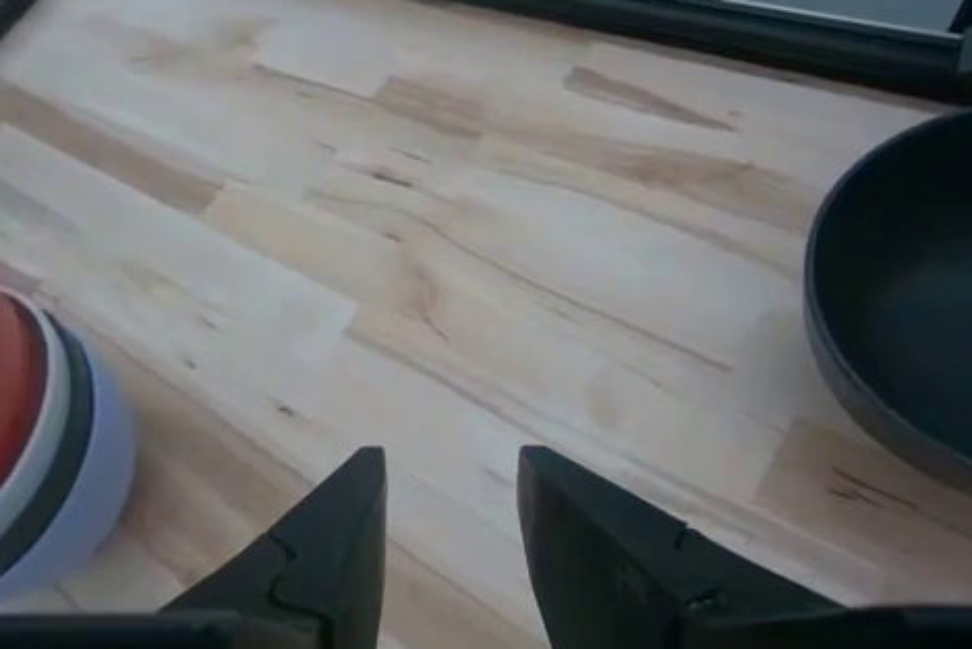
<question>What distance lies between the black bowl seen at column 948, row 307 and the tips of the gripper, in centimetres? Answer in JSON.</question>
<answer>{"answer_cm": 27.8}</answer>
